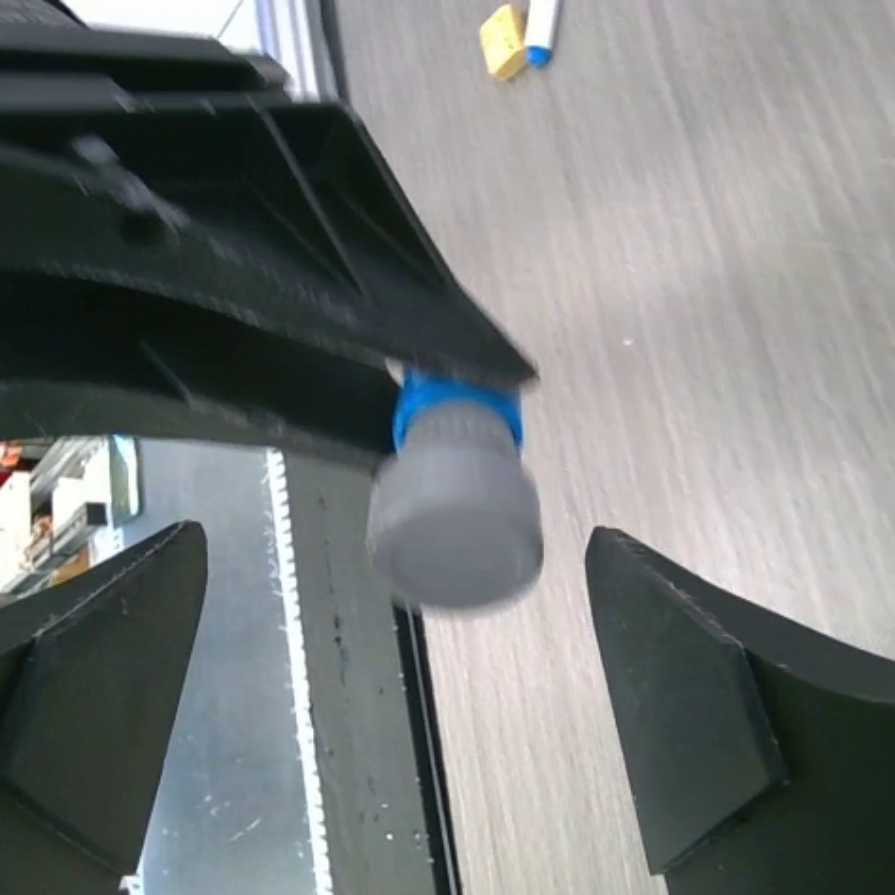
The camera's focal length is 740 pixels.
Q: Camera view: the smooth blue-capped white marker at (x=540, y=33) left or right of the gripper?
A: Right
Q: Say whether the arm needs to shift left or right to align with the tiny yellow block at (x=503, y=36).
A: Right
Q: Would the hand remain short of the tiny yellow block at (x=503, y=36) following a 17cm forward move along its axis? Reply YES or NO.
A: YES
